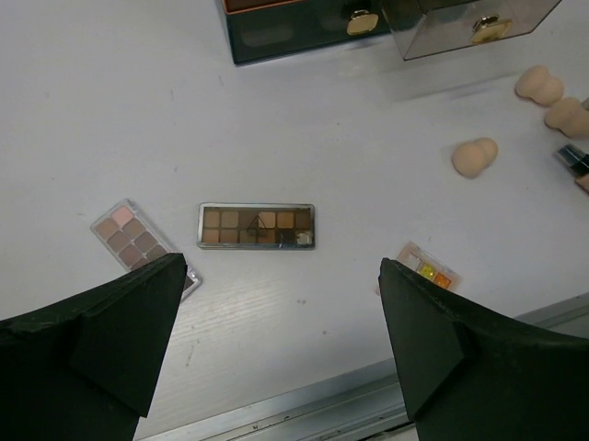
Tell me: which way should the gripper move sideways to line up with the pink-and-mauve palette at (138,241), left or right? left
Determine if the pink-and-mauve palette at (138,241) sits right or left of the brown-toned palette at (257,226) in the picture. left
